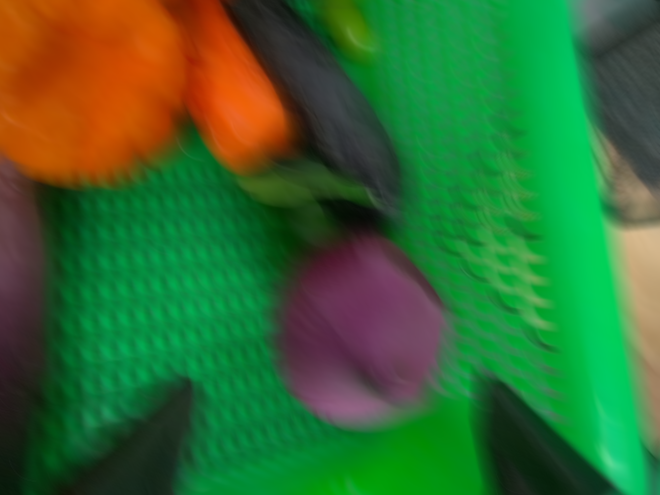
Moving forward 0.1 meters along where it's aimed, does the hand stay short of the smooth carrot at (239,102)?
no

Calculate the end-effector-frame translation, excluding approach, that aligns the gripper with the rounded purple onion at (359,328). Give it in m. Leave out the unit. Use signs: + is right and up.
[0.009, 0.007]

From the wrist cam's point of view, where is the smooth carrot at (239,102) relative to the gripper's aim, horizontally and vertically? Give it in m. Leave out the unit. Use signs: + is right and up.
[-0.037, 0.068]

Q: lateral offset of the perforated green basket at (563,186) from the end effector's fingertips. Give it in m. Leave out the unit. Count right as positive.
0.077

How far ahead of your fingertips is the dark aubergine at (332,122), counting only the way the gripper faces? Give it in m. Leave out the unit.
0.083

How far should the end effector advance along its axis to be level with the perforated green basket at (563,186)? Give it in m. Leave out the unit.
0.036

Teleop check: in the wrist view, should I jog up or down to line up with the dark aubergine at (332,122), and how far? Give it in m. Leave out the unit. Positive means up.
0.058

